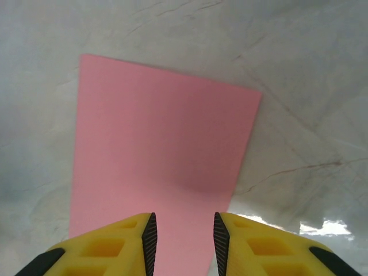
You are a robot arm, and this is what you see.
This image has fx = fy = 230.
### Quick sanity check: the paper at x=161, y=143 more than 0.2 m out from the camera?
No.

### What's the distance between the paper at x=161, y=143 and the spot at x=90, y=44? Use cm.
6.4

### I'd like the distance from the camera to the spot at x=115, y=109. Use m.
0.120

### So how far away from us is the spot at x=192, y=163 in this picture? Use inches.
4.4

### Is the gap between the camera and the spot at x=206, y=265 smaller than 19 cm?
Yes.

